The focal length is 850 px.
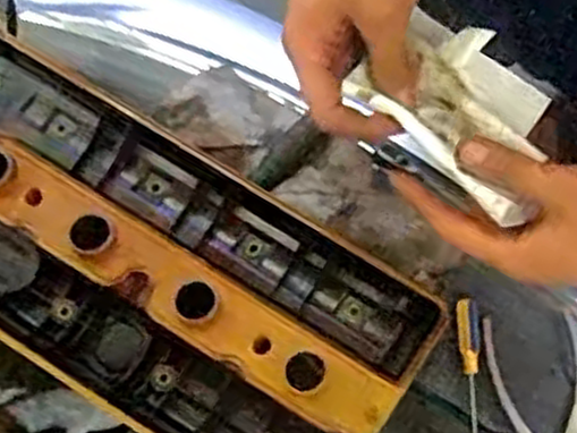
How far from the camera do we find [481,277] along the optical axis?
69.0 centimetres

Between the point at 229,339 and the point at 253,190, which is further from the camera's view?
the point at 253,190

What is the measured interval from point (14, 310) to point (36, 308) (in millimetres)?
17

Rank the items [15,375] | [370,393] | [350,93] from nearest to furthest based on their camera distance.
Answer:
1. [350,93]
2. [370,393]
3. [15,375]

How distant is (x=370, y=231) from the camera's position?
688mm

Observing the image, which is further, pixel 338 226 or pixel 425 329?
pixel 338 226

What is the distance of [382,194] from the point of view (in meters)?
0.710

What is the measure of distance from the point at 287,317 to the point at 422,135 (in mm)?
191

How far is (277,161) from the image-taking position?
72.6cm

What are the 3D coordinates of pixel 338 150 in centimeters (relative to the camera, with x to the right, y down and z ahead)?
(4.3, -5.7, 73.4)

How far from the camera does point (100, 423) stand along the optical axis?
38.93 inches

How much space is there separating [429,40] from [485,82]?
0.043 metres

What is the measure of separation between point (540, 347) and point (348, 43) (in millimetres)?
318

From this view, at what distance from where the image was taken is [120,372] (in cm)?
65.8

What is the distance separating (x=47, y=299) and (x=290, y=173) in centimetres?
21.3

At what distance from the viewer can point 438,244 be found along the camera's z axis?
0.690 metres

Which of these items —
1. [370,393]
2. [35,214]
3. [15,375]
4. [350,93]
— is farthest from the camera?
[15,375]

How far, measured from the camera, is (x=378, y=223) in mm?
694

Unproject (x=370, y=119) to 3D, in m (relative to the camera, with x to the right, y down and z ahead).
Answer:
(0.049, -0.058, 0.513)

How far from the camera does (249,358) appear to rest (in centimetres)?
61.1

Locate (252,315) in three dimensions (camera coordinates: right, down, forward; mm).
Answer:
(-25, 71, 621)

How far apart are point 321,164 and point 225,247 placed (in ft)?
0.383

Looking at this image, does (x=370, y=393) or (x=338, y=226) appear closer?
(x=370, y=393)
